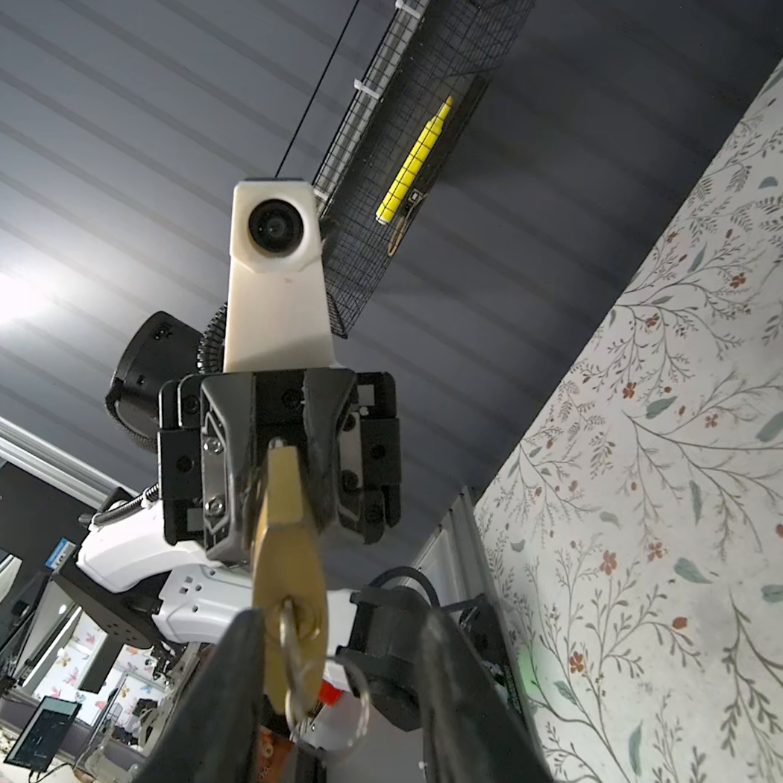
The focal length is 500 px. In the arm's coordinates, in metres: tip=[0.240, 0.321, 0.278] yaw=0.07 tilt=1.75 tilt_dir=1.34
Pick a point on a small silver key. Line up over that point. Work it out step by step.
Small silver key: pixel (297, 661)
Spot straight below the gripper: right of the image
Offset right in the image ≈ -0.018 m
Offset up in the image ≈ 0.015 m
Image right, in the arm's axes = (cos(yaw), sin(yaw)) = (cos(0.07), sin(0.07)) = (0.998, 0.070)
Image up, in the arm's axes = (-sin(yaw), cos(yaw)) = (-0.070, 0.998)
Move = offset right × image right + offset up × image up = -0.018 × (0.998, 0.070) + 0.015 × (-0.070, 0.998) = (-0.019, 0.014) m
Target = tip + move = (0.240, 0.321) + (-0.019, 0.014) = (0.221, 0.335) m
Length of the move = √((-0.019)² + 0.014²) = 0.024 m
Already lined up (within 0.02 m)? 0.024 ≥ 0.02, so no
